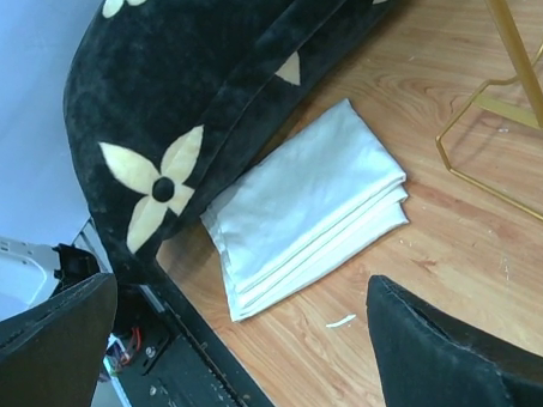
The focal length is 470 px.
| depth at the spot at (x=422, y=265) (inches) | 17.2 |
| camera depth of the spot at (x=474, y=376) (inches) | 3.0 |
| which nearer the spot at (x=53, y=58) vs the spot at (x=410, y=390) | spot at (x=410, y=390) |
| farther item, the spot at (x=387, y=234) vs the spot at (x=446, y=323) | spot at (x=387, y=234) |
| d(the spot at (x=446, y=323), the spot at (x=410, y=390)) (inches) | 0.8 |
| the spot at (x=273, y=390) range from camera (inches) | 18.6 |
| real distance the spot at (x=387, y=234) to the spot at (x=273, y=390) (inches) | 7.9 |
